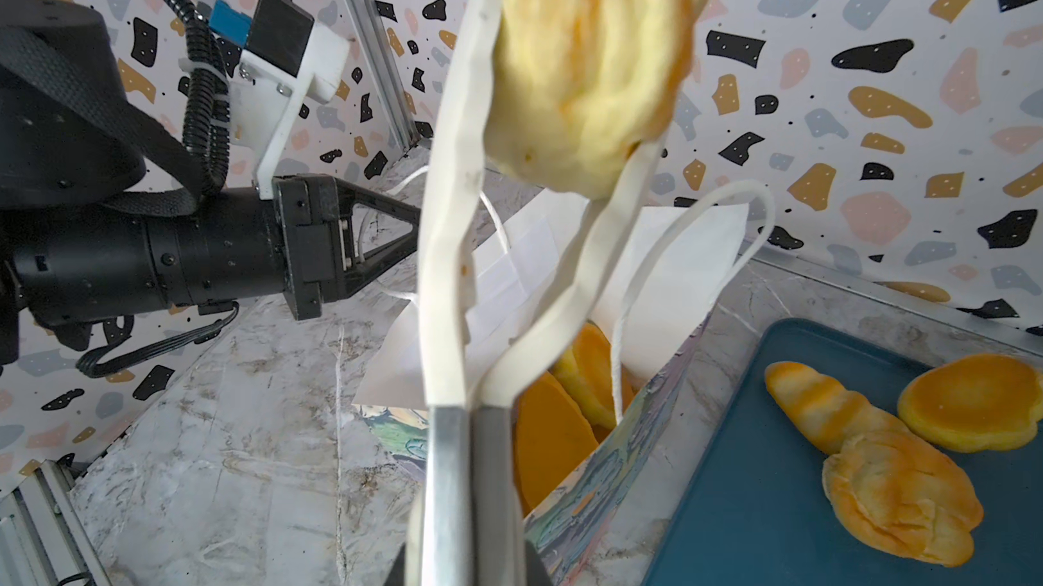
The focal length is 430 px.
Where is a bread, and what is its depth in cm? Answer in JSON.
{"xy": [898, 491], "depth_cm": 31.5}
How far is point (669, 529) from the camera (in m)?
0.378
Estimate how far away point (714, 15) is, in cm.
41.7
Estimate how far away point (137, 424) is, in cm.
58.8
